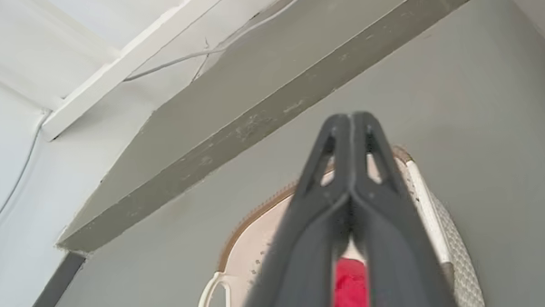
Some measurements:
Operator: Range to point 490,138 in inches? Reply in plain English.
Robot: Looks like 21.2 inches.
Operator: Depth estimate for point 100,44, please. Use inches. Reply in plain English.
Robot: 35.7 inches or so.
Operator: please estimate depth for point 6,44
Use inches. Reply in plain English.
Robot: Approximately 37.9 inches.
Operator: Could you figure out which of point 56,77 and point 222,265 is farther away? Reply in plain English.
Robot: Point 56,77 sits farther back.
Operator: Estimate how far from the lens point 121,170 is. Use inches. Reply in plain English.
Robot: It's roughly 43.8 inches from the lens.
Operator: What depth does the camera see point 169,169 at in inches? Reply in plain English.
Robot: It's roughly 37.7 inches from the lens.
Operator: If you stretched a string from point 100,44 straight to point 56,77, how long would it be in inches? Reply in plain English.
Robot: It comes to 7.3 inches.
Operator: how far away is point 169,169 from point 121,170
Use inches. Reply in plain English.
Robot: Estimated: 8.3 inches.
